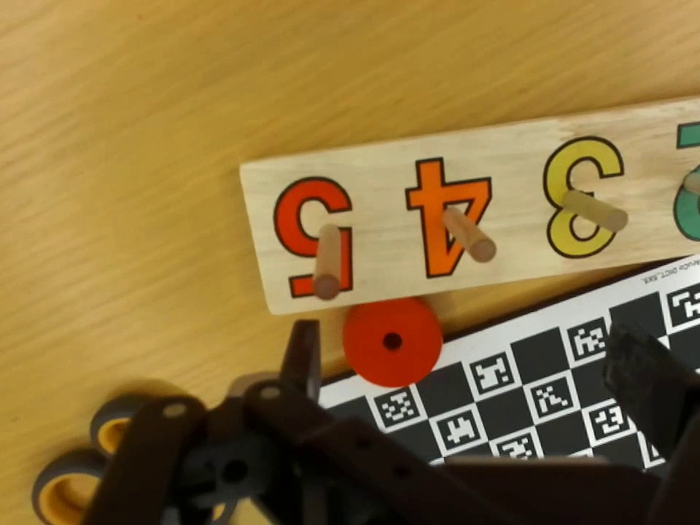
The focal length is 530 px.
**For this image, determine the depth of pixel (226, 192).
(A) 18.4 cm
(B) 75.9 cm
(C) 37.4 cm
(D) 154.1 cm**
(A)

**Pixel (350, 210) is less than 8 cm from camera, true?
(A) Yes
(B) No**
(B)

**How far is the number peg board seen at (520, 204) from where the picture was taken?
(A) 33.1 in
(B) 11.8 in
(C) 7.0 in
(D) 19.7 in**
(C)

